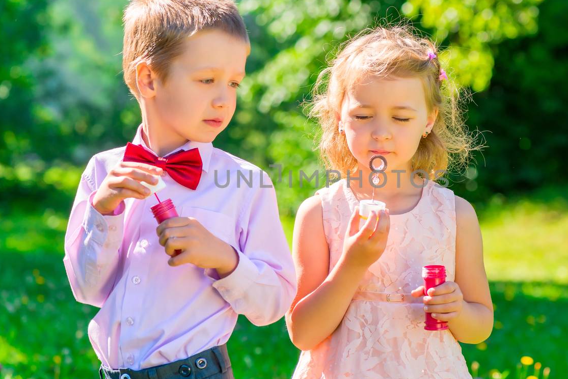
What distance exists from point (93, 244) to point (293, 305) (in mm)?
680

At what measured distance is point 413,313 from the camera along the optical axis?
2578 mm

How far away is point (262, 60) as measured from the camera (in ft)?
78.9

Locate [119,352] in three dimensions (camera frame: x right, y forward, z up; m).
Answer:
(-0.46, 2.33, -0.46)

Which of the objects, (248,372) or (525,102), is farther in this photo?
(525,102)

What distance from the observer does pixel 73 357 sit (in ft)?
16.1

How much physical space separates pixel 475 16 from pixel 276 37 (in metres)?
7.22

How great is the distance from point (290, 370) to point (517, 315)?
119 inches

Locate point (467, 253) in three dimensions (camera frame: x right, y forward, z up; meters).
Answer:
(0.61, 2.68, -0.21)

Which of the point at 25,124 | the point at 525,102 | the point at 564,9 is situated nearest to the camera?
the point at 564,9

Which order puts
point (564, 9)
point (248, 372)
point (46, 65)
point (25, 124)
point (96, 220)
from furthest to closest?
point (46, 65) → point (25, 124) → point (564, 9) → point (248, 372) → point (96, 220)

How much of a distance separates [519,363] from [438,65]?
3341mm

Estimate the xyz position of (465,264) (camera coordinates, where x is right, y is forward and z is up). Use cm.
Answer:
(60, 268, -25)

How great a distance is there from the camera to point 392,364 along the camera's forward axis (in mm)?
2547

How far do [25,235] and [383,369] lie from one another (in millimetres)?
9351

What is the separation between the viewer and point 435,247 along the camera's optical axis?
2.63m

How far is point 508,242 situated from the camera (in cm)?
1324

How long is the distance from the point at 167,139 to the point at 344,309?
0.75 m

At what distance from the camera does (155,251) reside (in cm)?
236

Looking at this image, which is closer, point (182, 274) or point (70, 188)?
point (182, 274)

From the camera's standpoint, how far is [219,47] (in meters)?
2.34

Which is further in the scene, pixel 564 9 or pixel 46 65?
pixel 46 65

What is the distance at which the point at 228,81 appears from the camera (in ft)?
7.82
